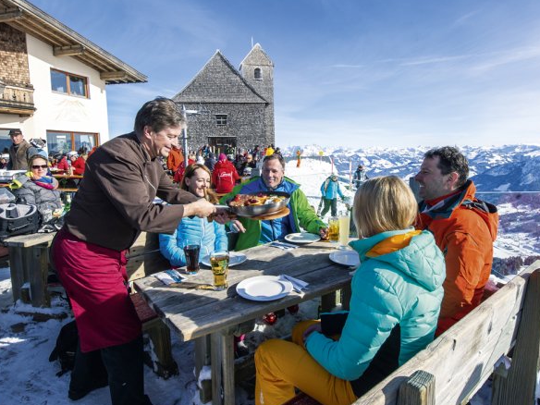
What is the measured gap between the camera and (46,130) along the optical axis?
1433 centimetres

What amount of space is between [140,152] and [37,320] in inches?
111

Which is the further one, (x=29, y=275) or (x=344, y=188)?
(x=344, y=188)

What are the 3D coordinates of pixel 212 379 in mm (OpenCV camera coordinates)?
(-366, 1131, 2238)

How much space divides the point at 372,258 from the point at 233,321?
74 centimetres

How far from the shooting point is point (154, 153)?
220cm

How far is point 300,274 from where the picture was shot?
233 centimetres

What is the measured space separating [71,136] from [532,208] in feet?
54.3

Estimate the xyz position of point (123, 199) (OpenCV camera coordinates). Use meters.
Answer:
(-0.80, -0.02, 1.94)

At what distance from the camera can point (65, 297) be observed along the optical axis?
419 centimetres

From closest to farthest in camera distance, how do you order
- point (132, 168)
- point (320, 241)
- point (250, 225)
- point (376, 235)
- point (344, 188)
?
point (376, 235)
point (132, 168)
point (320, 241)
point (250, 225)
point (344, 188)

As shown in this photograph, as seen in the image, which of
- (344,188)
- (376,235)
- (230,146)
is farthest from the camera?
(230,146)

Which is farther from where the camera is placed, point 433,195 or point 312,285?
point 433,195

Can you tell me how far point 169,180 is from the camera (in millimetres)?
2893

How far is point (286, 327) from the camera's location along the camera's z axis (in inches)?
141

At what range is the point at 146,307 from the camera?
9.47 ft

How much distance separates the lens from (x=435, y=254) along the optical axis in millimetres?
1520

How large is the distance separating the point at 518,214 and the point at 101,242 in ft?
15.2

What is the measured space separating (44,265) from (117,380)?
2.28 metres

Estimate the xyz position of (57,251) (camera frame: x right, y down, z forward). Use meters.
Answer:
(-1.29, 0.30, 2.18)

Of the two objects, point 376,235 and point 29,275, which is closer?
point 376,235

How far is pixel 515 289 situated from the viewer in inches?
70.3

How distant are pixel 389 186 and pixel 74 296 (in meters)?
1.95
